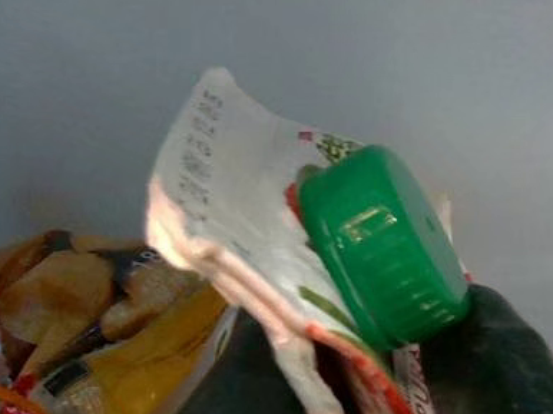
Input: Which is closer to the camera if you compare the surface at (178, 311) and the surface at (393, 304)?
Output: The surface at (393, 304)
Input: Estimate how far from the lens the green cap @ (378, 248) is.
Output: 7.2 centimetres
Input: In terms of distance from the camera, does the surface at (58, 313) exceed the surface at (281, 208)? Write 1 for yes and 0 for no.
Output: 1
Input: At what distance from the camera does the surface at (364, 304) appear?
Output: 7.1 centimetres
Input: Does the surface at (433, 271) sit beyond the 3 centimetres mark from the camera? Write 1 for yes and 0 for no.
Output: 1
Input: Find the distance between the surface at (466, 393) and the camera.
Output: 6.4 centimetres
Input: Distance of the surface at (466, 393) relative to the green cap @ (378, 248)?
Output: 2.0 centimetres
